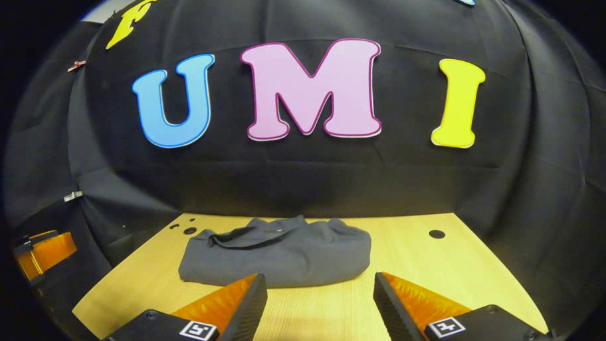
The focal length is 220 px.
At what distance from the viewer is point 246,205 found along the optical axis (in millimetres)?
757

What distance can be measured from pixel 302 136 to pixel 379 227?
0.429m

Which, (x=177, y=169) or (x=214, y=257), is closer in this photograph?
(x=214, y=257)

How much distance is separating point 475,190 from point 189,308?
91.6 cm

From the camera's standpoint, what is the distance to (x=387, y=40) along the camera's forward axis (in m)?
0.488

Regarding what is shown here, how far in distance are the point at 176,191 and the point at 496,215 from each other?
4.529 ft

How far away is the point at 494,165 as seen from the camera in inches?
22.83

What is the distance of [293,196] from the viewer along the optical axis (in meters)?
0.723

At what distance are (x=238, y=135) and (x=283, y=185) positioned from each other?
0.239 metres

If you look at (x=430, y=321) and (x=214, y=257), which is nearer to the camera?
(x=430, y=321)

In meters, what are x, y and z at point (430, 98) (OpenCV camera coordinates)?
(0.384, -0.262, 0.538)

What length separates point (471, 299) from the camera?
272mm

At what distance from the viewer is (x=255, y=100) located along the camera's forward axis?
1.926 feet

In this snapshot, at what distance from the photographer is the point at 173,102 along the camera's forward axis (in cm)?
60.4

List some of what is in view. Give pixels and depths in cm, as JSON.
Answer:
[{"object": "table", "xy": [459, 261], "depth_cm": 41.7}]

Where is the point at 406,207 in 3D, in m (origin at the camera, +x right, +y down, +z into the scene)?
(0.376, 0.146, 0.701)

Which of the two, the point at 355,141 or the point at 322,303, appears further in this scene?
the point at 355,141

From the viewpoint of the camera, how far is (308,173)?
2.225 ft
